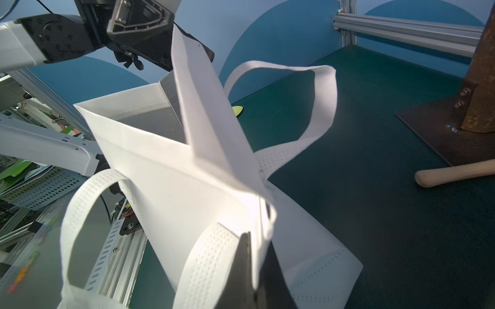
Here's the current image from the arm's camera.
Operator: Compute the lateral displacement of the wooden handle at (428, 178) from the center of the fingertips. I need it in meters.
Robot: 0.241 m to the right
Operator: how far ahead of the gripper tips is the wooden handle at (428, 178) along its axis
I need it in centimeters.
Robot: ~13.3 cm
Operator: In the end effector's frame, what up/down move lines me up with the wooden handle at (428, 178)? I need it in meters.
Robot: 0.052 m down
